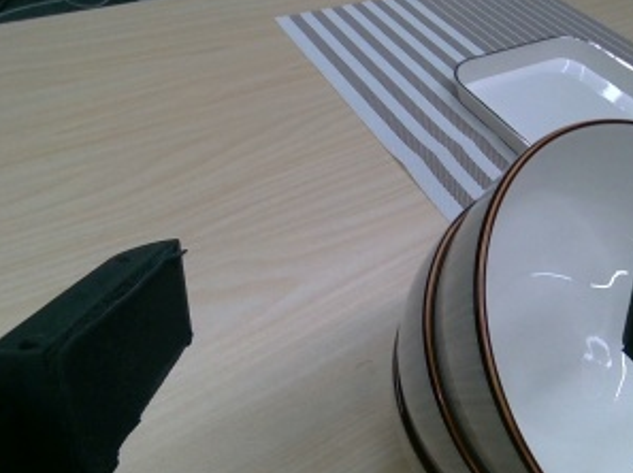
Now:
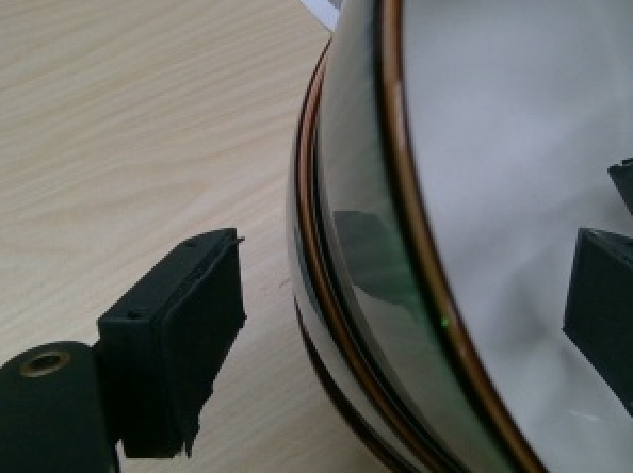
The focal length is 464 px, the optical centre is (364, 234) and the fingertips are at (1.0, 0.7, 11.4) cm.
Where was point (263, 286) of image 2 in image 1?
[342, 367]
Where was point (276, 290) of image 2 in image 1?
[352, 370]
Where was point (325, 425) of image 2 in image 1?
out of view
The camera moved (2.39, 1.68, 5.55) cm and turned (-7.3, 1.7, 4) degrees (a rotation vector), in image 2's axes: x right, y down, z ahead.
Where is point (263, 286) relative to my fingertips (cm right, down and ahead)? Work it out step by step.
Match in image 1: (342, 367)
Lens distortion: small
With the camera's turn undone = (342, 367) rotated by (7.3, -1.7, -4) degrees = (336, 307)
Disparity in x = 336 - 263 = 73 px
Pixels from centre = 336 - 364 = -28 px
Depth = (focal length × move right - pixels from centre × move ahead) / disparity = (464 × 2.39 - (-28) × 5.55) / 73 = (1108.96 - (-155.4)) / 73 = 1264.36 / 73 = 17.3 cm
Right of the camera = (x - centre x) × depth / focal length = (263 - 364) × 17.3 / 464 = -3.8 cm
Down from the camera = (y - centre y) × depth / focal length = (286 - 234) × 17.3 / 464 = 1.9 cm
From the fingertips = (right, down, depth) - fingertips = (-3.8, 1.9, 17.3) - (1.0, 0.7, 11.4) = (-4.8, 1.2, 5.9) cm
Would the fingertips close on that exact spot? no
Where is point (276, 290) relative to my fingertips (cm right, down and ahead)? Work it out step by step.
Match in image 1: (352, 370)
Lens distortion: small
With the camera's turn undone = (352, 370) rotated by (7.3, -1.7, -4) degrees = (346, 309)
Disparity in x = 346 - 276 = 70 px
Pixels from centre = 346 - 364 = -18 px
Depth = (focal length × move right - pixels from centre × move ahead) / disparity = (464 × 2.39 - (-18) × 5.55) / 70 = (1108.96 - (-99.9)) / 70 = 1208.86 / 70 = 17.3 cm
Right of the camera = (x - centre x) × depth / focal length = (276 - 364) × 17.3 / 464 = -3.3 cm
Down from the camera = (y - centre y) × depth / focal length = (290 - 234) × 17.3 / 464 = 2.1 cm
From the fingertips = (right, down, depth) - fingertips = (-3.3, 2.1, 17.3) - (1.0, 0.7, 11.4) = (-4.3, 1.4, 5.9) cm
Would the fingertips close on that exact spot? no
